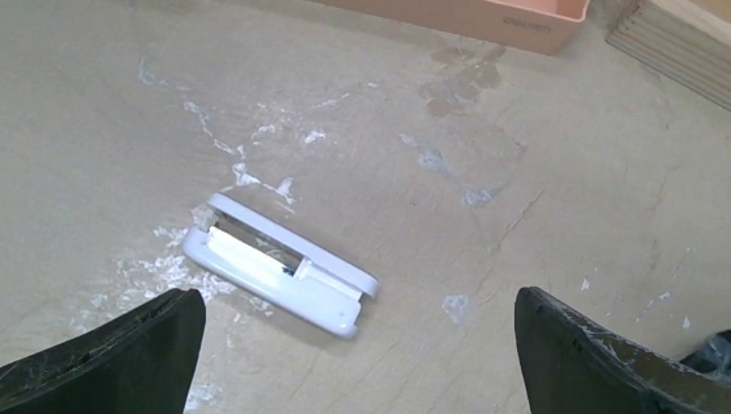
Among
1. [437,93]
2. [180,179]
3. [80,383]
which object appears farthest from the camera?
[437,93]

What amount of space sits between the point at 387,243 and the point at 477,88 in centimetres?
12.1

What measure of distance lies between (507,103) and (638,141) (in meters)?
0.10

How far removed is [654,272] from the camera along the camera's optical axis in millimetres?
354

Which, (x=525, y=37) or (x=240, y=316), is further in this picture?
(x=525, y=37)

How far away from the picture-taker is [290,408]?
1.020ft

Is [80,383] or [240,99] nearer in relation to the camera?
[80,383]

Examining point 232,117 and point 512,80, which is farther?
point 512,80

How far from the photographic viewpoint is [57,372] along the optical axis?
3.50 inches

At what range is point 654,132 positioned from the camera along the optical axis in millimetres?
378

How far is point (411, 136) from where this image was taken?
35.7cm

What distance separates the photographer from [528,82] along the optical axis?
0.38m

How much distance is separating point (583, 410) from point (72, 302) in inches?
11.49

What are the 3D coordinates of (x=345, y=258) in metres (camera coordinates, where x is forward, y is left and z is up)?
(0.333, 0.011, -0.030)

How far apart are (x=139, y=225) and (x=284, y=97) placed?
11.4 cm

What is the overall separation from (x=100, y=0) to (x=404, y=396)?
30.2 cm

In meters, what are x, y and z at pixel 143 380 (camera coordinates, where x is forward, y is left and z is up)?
(0.113, 0.044, -0.034)

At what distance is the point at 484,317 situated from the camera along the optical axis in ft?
1.10

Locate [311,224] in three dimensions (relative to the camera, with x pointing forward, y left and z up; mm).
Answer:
(336, 32, -10)

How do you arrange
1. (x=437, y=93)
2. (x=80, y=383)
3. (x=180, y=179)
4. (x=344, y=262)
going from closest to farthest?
1. (x=80, y=383)
2. (x=344, y=262)
3. (x=180, y=179)
4. (x=437, y=93)

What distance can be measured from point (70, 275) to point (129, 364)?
0.24 m

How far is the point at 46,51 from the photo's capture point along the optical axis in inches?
13.49

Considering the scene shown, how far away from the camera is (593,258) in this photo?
1.154 ft
